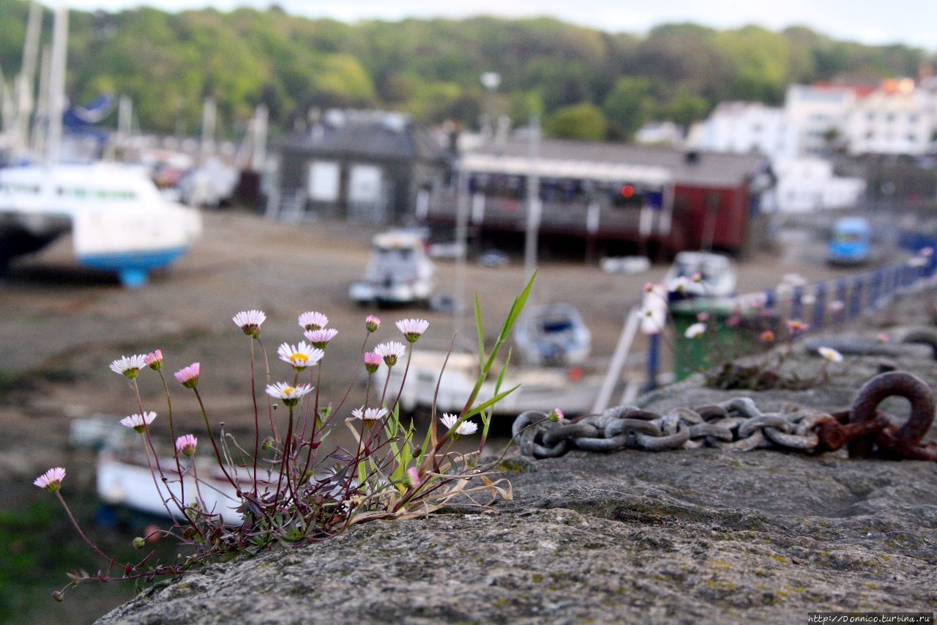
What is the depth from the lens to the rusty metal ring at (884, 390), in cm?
310.4
